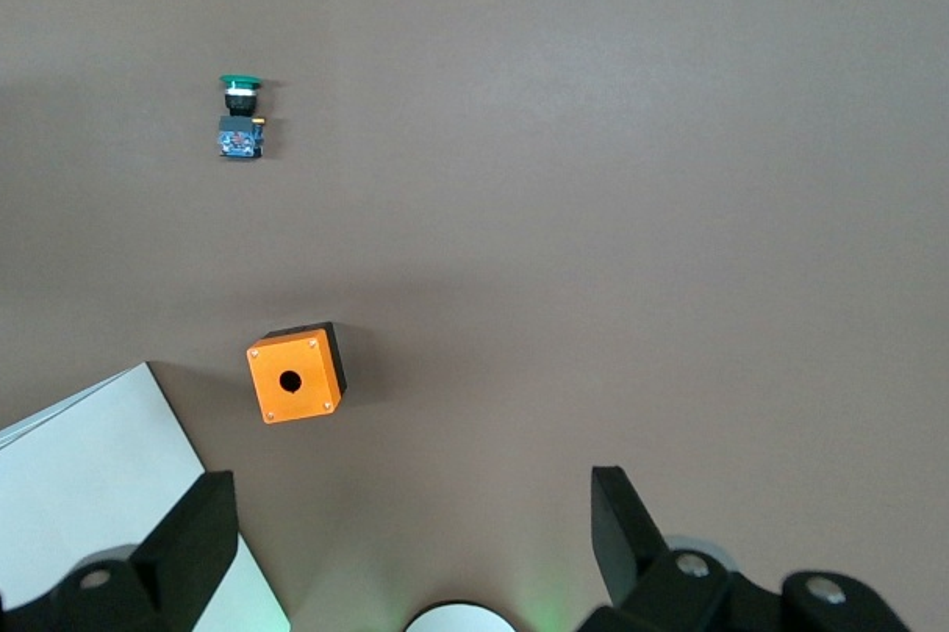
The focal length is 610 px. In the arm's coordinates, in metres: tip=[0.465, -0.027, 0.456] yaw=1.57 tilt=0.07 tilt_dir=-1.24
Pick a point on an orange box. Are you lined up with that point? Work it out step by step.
Orange box: pixel (296, 373)
Spot straight below the gripper: (470, 254)
Offset right in the picture ≈ -0.167 m
Offset up in the picture ≈ -0.107 m
Picture right, in the arm's axes = (cos(yaw), sin(yaw)) = (cos(1.57), sin(1.57)) = (0.001, 1.000)
Picture up, in the arm's axes = (-sin(yaw), cos(yaw)) = (-1.000, 0.001)
Move = offset right × picture right + offset up × picture up = -0.167 × (0.001, 1.000) + (-0.107) × (-1.000, 0.001) = (0.107, -0.167) m
Goal = tip + move = (0.465, -0.027) + (0.107, -0.167) = (0.572, -0.194) m
Length of the move = √(0.107² + (-0.167)²) = 0.198 m
Lined up (within 0.02 m)? 0.198 ≥ 0.02, so no
